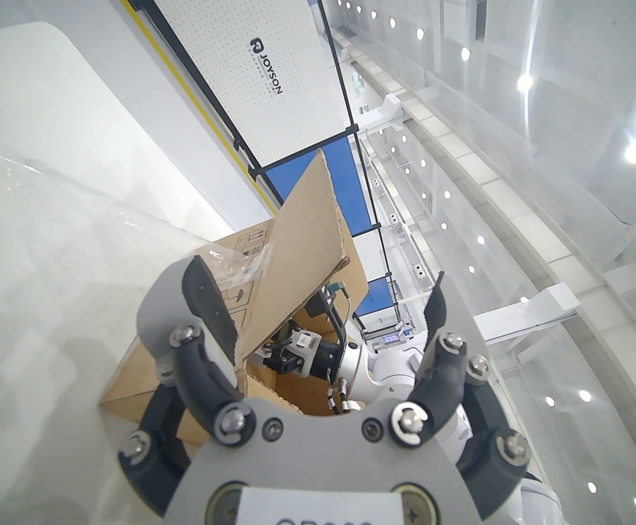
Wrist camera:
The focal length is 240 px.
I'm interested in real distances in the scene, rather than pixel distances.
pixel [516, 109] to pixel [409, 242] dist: 4.15 m
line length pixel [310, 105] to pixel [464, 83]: 6.70 m
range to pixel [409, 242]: 7.57 m
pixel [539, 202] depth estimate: 5.31 m
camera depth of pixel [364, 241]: 3.53 m
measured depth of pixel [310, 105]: 2.03 m
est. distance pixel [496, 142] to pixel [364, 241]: 5.29 m
